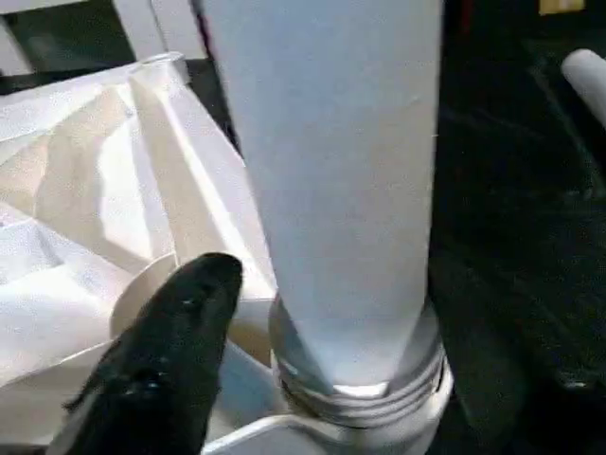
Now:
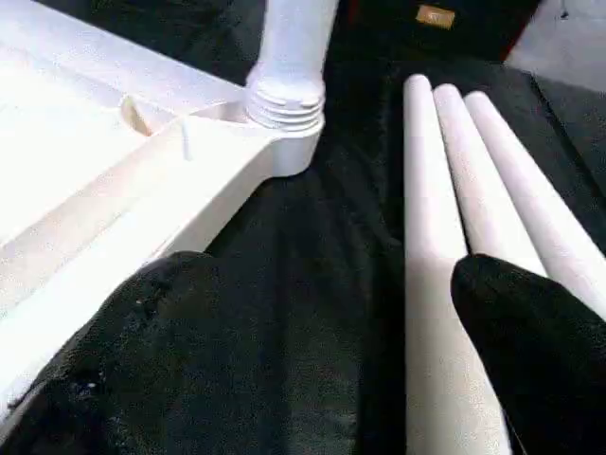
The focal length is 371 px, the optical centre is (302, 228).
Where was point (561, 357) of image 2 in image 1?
on the gripper
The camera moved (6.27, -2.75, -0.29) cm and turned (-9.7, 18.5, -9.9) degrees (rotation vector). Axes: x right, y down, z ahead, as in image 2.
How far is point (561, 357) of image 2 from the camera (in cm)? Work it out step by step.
Same point in image 1: it moves with the camera, so can't triangulate
Estimated depth ≈ 7.8 cm
